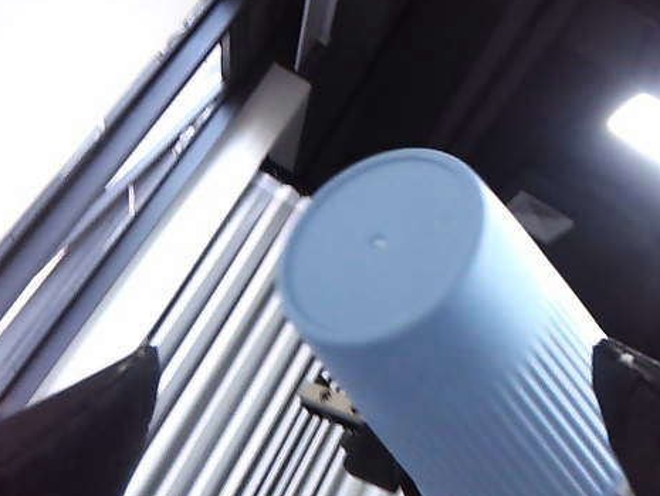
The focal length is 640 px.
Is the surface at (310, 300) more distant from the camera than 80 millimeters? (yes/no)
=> yes
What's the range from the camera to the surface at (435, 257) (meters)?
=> roughly 0.178 meters
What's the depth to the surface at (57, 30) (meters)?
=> roughly 1.049 meters
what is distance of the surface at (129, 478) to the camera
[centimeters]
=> roughly 12.3 centimeters
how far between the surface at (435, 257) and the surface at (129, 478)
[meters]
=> roughly 0.094 meters
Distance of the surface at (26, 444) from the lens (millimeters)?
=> roughly 94 millimeters
